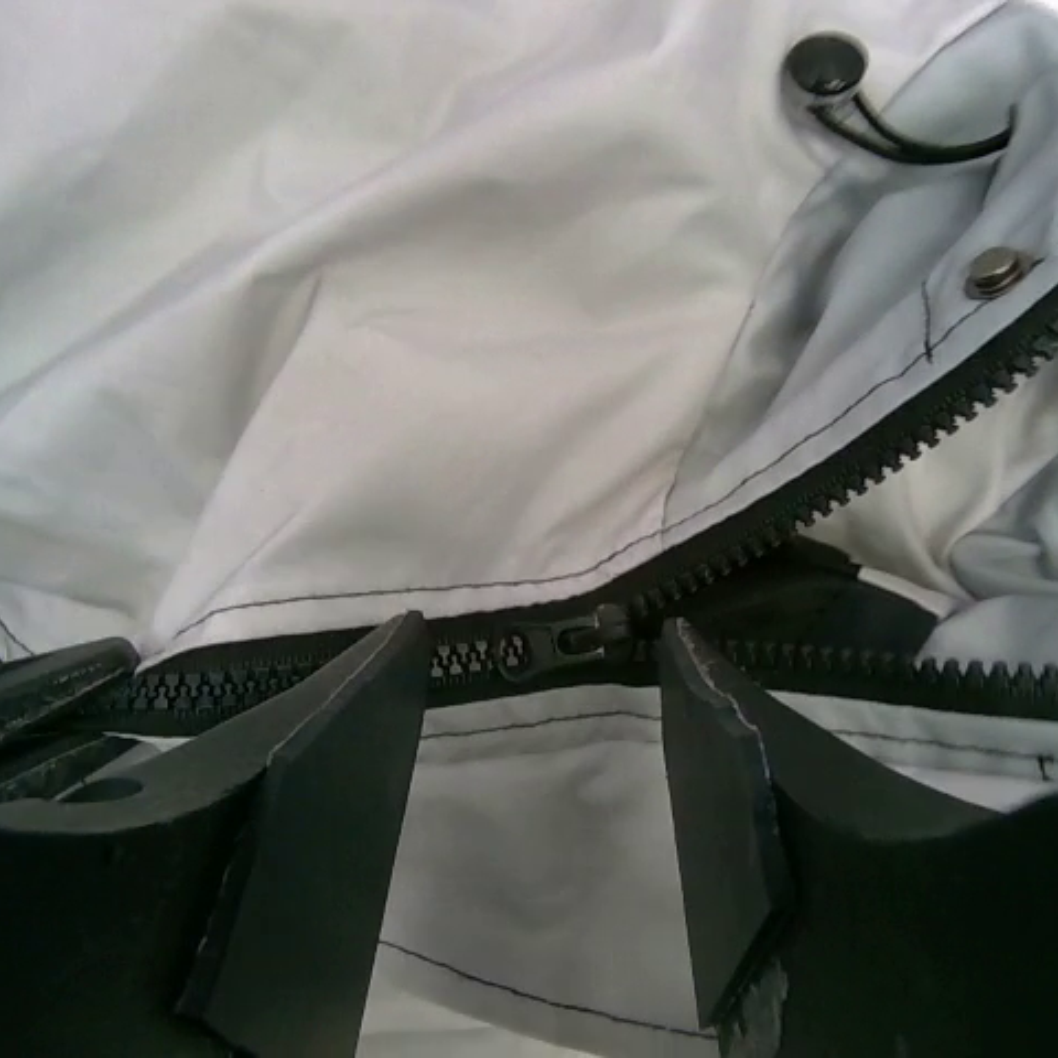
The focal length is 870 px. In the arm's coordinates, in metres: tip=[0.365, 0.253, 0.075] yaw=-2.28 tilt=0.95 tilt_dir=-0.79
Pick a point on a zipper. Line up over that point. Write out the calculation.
Zipper: at (594, 638)
Going straight down, the gripper lands at: (539, 636)
Error right in the picture ≈ 0.010 m
Error up in the picture ≈ -0.001 m
Picture right, in the arm's axes = (cos(yaw), sin(yaw)) = (cos(-2.28), sin(-2.28)) = (-0.651, -0.759)
Picture up, in the arm's axes = (-sin(yaw), cos(yaw)) = (0.759, -0.651)
Move = error right * picture right + error up * picture up = 0.010 * (-0.651, -0.759) + (-0.001) * (0.759, -0.651) = (-0.007, -0.007) m
Goal = tip + move = (0.365, 0.253) + (-0.007, -0.007) = (0.358, 0.246) m
Length of the move = sqrt((-0.007)^2 + (-0.007)^2) = 0.010 m
Lined up to begin with (within 0.02 m)? 0.010 < 0.02, so yes
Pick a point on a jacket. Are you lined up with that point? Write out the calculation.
Jacket: at (316, 318)
Going straight down, the gripper lands at: (539, 636)
Error right in the picture ≈ -0.044 m
Error up in the picture ≈ 0.062 m
Picture right, in the arm's axes = (cos(yaw), sin(yaw)) = (cos(-2.28), sin(-2.28)) = (-0.651, -0.759)
Picture up, in the arm's axes = (-sin(yaw), cos(yaw)) = (0.759, -0.651)
Move = error right * picture right + error up * picture up = -0.044 * (-0.651, -0.759) + 0.062 * (0.759, -0.651) = (0.076, -0.007) m
Goal = tip + move = (0.365, 0.253) + (0.076, -0.007) = (0.441, 0.246) m
Length of the move = sqrt(0.076^2 + (-0.007)^2) = 0.076 m
Lined up (within 0.02 m)? 0.076 >= 0.02, so no
